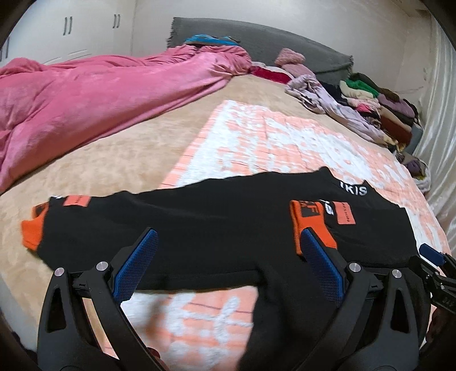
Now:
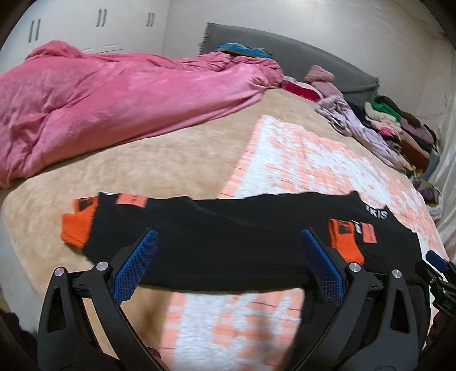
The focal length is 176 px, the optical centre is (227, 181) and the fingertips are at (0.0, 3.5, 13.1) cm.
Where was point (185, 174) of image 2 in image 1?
[130, 168]
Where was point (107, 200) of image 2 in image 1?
[56, 203]
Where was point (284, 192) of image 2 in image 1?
[234, 175]
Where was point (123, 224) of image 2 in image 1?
[66, 224]
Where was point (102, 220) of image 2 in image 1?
[51, 223]
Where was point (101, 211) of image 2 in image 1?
[51, 215]
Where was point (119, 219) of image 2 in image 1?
[65, 221]
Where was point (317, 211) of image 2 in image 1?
[275, 193]
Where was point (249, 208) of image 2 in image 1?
[189, 197]
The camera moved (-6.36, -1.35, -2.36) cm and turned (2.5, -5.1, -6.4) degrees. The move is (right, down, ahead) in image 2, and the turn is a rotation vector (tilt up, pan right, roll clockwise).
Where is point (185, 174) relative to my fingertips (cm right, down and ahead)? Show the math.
Match in image 1: (130, 168)
Lens distortion: too large to triangulate
Depth by eye ≈ 30.2 cm
Right of the camera ≈ -7.4 cm
Down from the camera ≈ -1.3 cm
Offset = (right, down, depth) − fingertips = (-7.4, -1.3, 30.2) − (0.0, 3.5, 13.1) = (-7.4, -4.8, 17.1) cm
Between the fingers? no
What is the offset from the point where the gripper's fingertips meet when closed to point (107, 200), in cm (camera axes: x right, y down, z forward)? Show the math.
Match in image 1: (56, 203)
Lens distortion: too large to triangulate
Depth by eye ≈ 19.5 cm
Right of the camera ≈ -16.1 cm
Down from the camera ≈ 2.5 cm
Offset = (right, down, depth) − fingertips = (-16.1, 2.5, 19.5) − (0.0, 3.5, 13.1) = (-16.1, -1.0, 6.4) cm
Between the fingers? no
